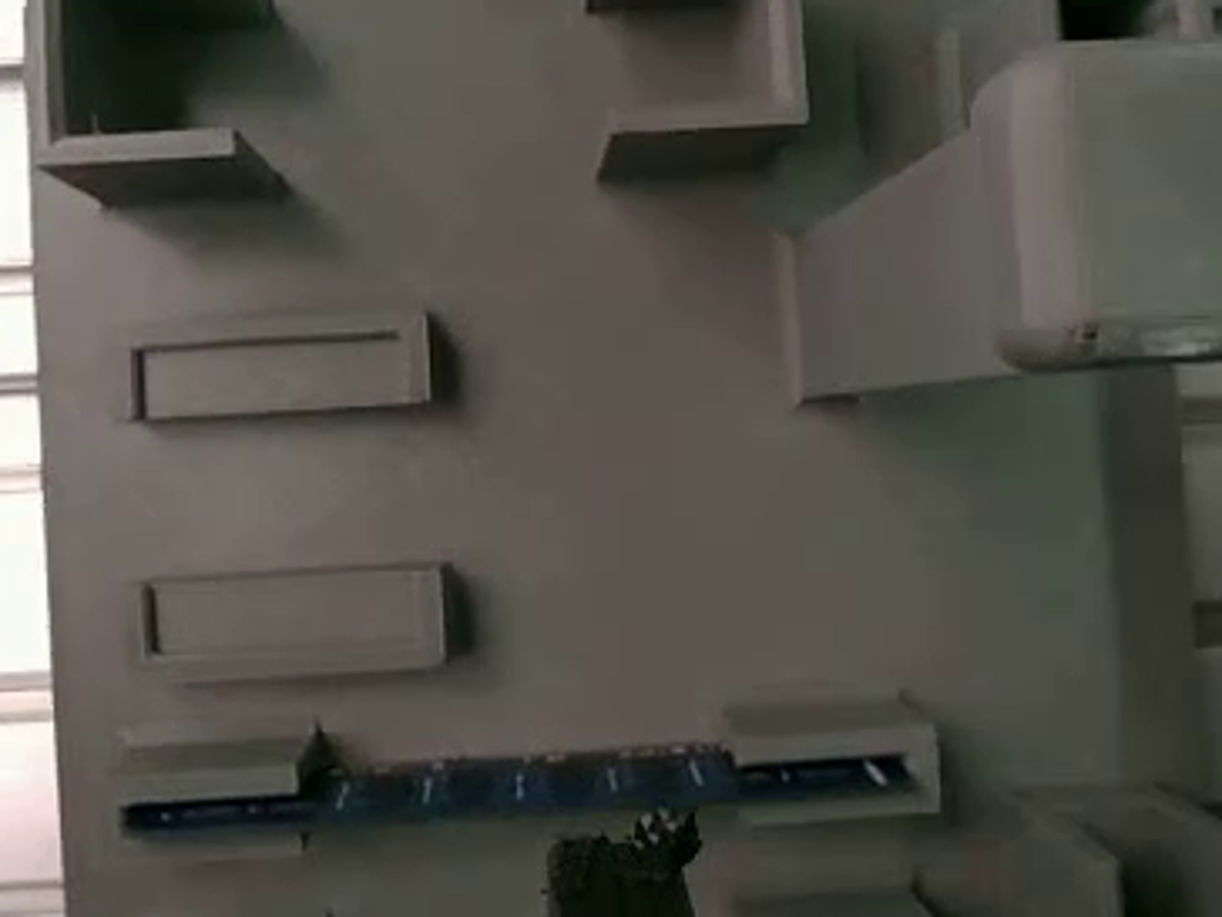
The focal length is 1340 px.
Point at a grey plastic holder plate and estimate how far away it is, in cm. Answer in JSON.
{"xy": [438, 458], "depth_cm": 25.2}
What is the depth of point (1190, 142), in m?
0.116
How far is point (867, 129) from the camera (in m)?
0.257
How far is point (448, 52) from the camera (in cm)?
25.5
